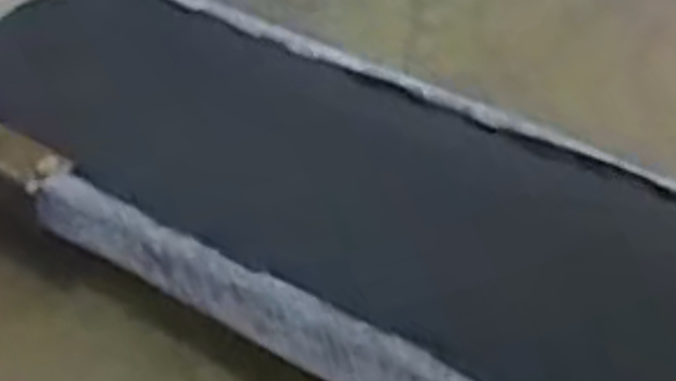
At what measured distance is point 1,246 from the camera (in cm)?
50.7

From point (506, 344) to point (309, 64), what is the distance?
0.178m

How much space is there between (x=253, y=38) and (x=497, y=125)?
11.9 cm

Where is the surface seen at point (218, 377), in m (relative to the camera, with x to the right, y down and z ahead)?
(-0.039, 0.061, 0.437)

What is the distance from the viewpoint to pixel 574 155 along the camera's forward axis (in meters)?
0.458

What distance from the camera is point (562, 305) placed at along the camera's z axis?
0.407 metres

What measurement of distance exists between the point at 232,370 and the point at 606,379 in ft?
0.415

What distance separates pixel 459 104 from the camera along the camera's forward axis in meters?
0.495

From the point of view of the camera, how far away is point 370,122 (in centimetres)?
50.4

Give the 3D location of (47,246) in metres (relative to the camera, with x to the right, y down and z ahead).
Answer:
(-0.107, 0.021, 0.497)

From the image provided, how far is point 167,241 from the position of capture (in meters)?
0.451

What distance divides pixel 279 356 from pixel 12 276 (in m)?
0.123

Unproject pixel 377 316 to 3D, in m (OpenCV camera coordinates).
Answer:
(0.012, 0.039, 0.408)

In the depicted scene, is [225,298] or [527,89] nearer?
[225,298]

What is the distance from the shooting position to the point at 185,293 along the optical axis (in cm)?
45.1

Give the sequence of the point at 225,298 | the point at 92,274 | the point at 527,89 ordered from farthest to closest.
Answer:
the point at 527,89, the point at 92,274, the point at 225,298

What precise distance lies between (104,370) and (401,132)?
0.139 metres

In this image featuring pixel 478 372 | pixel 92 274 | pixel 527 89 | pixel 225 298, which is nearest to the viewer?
pixel 478 372

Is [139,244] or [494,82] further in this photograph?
[494,82]

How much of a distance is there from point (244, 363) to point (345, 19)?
0.222m

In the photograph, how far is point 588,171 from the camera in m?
0.452

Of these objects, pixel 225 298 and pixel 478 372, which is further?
pixel 225 298

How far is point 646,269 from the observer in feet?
1.364
